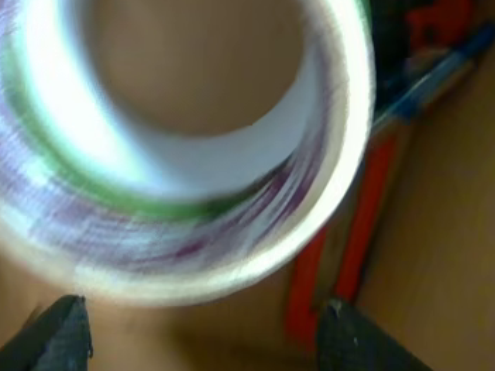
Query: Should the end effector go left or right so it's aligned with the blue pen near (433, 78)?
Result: right
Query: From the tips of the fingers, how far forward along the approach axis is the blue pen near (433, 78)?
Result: 0.070 m
